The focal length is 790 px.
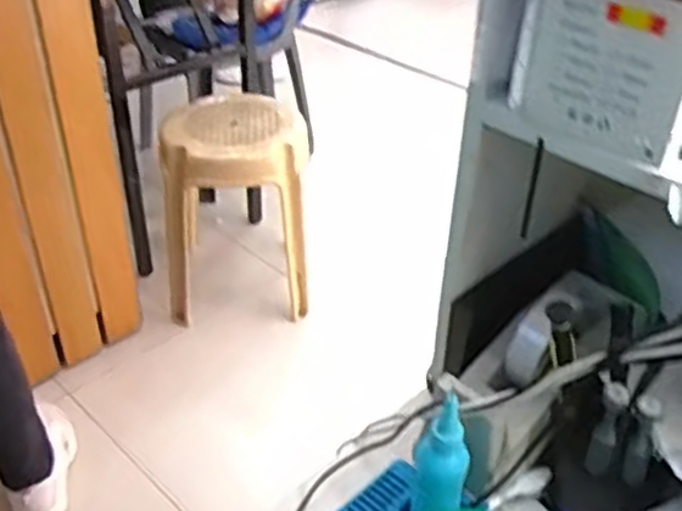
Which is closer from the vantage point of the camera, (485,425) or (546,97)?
(546,97)

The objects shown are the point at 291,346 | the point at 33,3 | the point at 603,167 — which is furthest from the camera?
the point at 291,346

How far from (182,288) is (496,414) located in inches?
54.32

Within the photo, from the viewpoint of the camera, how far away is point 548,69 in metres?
0.476

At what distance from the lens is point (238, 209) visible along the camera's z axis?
2240 millimetres

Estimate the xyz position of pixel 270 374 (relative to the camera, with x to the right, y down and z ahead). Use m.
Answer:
(-0.185, 0.314, 2.096)

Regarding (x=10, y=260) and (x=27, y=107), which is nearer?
(x=27, y=107)

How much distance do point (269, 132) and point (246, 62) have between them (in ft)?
0.794

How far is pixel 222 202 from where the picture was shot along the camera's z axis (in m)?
2.259

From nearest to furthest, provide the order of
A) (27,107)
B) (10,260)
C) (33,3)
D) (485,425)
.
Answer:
(485,425), (33,3), (27,107), (10,260)

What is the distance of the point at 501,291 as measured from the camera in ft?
2.081

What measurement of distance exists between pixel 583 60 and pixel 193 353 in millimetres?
1579

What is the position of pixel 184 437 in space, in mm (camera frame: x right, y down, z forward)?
(-399, 464, 2018)

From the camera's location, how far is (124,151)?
5.877 ft

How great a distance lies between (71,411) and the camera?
1772 millimetres

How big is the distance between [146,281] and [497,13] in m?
1.694

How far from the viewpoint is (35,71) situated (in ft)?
4.697

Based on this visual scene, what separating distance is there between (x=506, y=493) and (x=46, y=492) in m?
1.073

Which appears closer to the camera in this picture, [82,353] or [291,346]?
[82,353]

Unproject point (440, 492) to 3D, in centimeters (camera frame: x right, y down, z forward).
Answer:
(6.7, 15.9, 53.3)

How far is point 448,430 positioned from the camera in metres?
0.519

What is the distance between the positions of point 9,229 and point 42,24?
445 mm

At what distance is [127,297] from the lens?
1.831m
